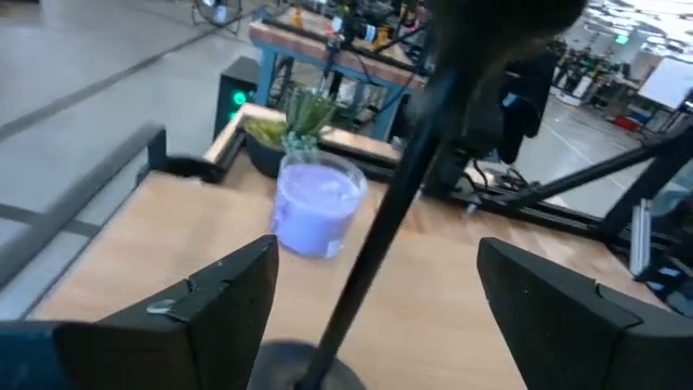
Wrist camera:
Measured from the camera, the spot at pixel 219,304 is 69 millimeters away.
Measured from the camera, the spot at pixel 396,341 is 177 millimeters away.
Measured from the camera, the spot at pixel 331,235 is 198 millimeters away.
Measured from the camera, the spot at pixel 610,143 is 5180 millimeters away.
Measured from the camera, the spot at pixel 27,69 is 2276 millimeters away.
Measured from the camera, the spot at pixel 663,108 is 4375 millimeters away.
